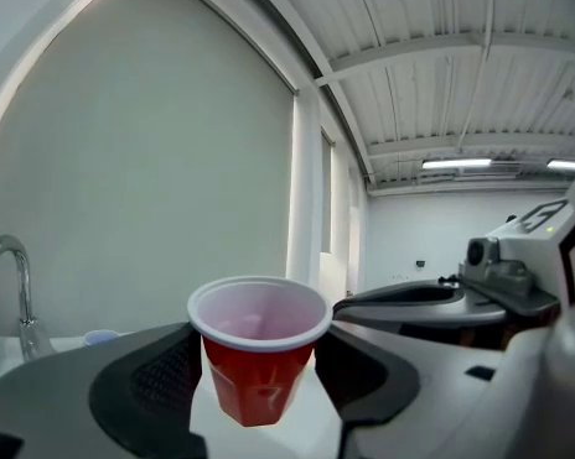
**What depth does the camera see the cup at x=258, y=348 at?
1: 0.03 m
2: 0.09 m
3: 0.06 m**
3

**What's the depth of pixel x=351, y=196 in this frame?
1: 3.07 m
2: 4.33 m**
1

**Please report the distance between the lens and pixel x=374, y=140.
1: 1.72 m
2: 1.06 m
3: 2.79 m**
3

